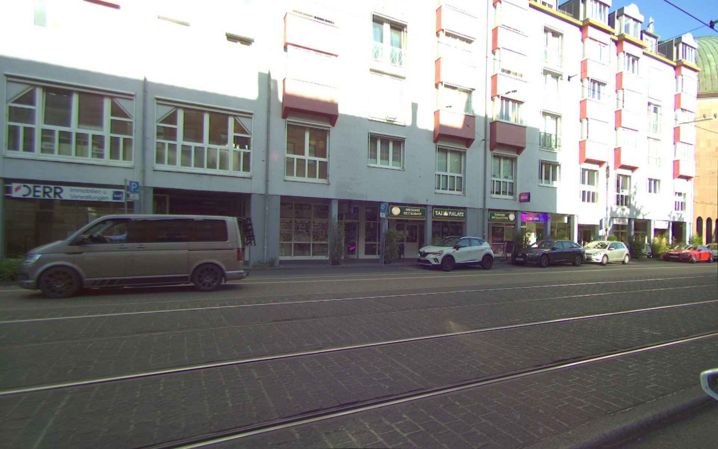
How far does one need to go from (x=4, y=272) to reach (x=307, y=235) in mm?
12120

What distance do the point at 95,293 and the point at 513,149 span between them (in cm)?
2233

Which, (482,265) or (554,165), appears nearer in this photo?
(482,265)

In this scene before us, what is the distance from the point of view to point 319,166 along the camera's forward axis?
66.7 ft

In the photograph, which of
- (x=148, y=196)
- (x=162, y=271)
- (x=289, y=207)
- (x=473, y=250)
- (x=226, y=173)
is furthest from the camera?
(x=289, y=207)

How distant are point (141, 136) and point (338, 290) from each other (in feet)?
35.1

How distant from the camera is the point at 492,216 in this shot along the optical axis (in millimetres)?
22425

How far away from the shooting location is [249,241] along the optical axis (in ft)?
31.9

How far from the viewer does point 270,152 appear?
16305 mm

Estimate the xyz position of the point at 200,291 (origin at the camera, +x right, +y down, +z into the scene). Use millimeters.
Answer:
(-3711, 1429, 8479)

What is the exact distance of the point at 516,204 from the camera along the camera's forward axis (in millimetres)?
23237

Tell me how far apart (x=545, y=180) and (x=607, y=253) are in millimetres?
5834

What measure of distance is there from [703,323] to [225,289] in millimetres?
9495

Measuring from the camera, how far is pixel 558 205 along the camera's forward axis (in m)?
25.1

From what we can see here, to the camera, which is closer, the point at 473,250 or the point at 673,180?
the point at 473,250

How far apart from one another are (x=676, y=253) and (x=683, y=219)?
7.21 m

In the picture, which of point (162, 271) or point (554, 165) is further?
point (554, 165)

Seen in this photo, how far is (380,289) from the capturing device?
28.8 feet

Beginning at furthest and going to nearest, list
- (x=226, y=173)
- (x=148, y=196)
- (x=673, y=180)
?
(x=673, y=180) > (x=226, y=173) > (x=148, y=196)

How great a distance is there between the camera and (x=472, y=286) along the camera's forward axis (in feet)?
31.2

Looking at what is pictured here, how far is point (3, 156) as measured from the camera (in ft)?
40.4

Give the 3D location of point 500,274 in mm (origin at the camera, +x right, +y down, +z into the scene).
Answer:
(5330, 1737, 14193)

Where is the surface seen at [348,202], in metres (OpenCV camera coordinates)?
(-0.67, -1.21, 18.56)
